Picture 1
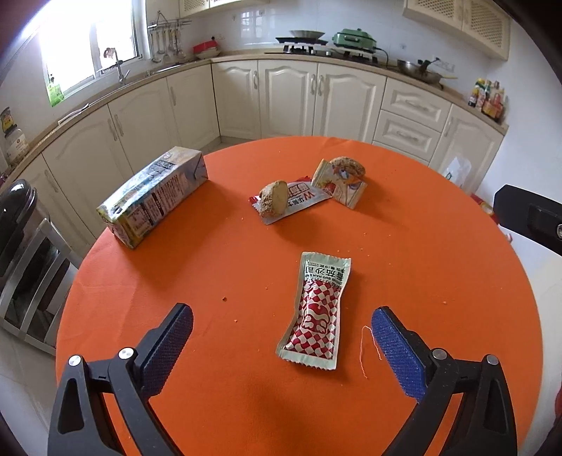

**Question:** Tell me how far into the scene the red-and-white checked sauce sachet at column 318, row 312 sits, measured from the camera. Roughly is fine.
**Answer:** approximately 149 millimeters

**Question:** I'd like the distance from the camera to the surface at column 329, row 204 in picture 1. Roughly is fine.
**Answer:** approximately 225 millimeters

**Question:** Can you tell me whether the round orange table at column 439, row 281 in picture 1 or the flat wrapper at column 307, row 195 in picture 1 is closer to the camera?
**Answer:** the round orange table

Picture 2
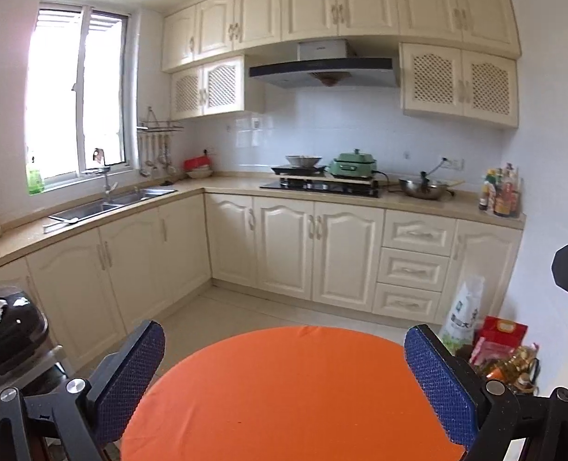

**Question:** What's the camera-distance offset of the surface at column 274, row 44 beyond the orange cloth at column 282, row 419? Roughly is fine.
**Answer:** approximately 1419 millimeters

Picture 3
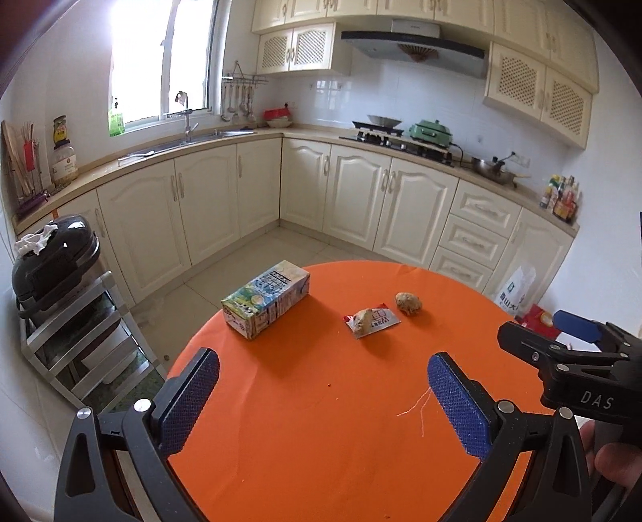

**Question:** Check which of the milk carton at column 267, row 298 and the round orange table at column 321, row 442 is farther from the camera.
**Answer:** the milk carton

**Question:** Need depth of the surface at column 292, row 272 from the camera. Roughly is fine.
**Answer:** approximately 312 millimeters

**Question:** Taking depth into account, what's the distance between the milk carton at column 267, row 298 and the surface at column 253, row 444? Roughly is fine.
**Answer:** approximately 155 millimeters

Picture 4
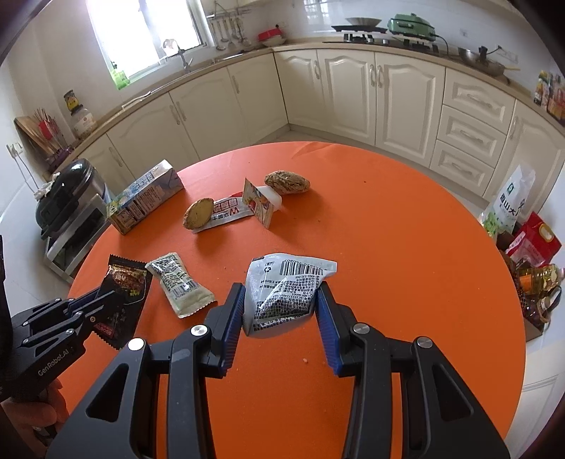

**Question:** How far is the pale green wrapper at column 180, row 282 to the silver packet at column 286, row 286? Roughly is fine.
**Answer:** approximately 115 millimeters

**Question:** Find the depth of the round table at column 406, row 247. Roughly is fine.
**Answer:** approximately 166 millimeters

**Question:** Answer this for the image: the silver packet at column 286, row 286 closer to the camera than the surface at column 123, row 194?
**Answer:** yes

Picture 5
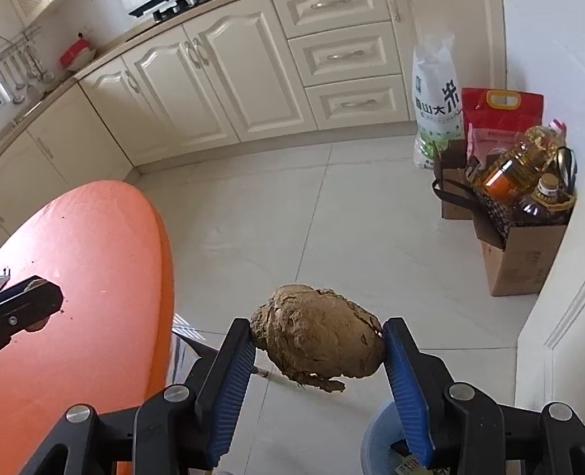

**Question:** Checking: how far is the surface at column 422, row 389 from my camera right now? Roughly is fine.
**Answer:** approximately 75 millimeters

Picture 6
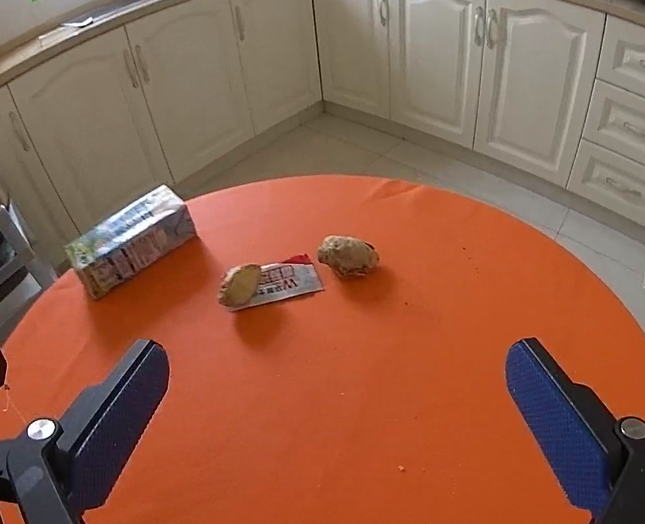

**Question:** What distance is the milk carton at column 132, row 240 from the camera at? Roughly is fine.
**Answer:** approximately 329 millimeters

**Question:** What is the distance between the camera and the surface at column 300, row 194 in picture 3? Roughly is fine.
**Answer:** approximately 1869 millimeters

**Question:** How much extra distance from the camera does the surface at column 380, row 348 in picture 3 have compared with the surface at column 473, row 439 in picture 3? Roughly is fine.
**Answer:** approximately 207 millimeters

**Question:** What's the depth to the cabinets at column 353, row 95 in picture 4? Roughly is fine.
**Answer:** approximately 1134 millimeters

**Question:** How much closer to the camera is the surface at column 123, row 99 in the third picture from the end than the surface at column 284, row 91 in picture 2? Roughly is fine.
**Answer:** 1091 millimeters

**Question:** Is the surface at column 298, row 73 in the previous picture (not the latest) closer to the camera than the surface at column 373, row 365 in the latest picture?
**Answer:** no

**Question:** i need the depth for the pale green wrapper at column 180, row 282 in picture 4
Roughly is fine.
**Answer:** approximately 178 millimeters

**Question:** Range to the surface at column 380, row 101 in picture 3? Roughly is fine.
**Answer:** approximately 1640 millimeters

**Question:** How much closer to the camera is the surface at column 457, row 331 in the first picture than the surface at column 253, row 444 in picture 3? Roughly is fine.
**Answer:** 38 millimeters

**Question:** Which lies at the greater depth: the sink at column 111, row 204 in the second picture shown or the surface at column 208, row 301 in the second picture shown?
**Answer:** the surface at column 208, row 301 in the second picture shown

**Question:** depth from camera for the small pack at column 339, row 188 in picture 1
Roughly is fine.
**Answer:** approximately 234 millimeters

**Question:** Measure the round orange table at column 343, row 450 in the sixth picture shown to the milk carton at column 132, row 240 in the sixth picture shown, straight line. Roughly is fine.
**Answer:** approximately 242 millimeters

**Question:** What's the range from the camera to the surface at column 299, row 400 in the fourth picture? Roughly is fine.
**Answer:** approximately 113 millimeters

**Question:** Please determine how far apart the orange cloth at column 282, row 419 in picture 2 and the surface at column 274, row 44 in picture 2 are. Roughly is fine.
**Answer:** approximately 2127 millimeters

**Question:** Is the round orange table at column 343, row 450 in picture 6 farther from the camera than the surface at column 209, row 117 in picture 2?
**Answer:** no

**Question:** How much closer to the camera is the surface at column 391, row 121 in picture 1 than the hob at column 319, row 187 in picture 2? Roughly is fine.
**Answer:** 751 millimeters

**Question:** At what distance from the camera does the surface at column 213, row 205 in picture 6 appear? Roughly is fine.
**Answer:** approximately 406 millimeters

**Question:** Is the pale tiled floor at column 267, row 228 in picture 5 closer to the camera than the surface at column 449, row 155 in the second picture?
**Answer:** yes

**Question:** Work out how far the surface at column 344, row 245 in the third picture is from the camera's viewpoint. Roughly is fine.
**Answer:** approximately 1855 millimeters

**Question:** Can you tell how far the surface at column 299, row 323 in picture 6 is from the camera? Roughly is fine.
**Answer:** approximately 299 millimeters

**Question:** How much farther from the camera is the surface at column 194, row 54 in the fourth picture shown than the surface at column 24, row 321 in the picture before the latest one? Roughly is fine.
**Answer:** 1149 millimeters

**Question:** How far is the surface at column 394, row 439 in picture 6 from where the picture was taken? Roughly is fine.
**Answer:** approximately 231 millimeters

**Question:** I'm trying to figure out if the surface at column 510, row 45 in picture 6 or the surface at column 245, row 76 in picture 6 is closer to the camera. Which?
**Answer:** the surface at column 510, row 45 in picture 6

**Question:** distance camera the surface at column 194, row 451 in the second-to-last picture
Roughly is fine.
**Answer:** approximately 64 millimeters

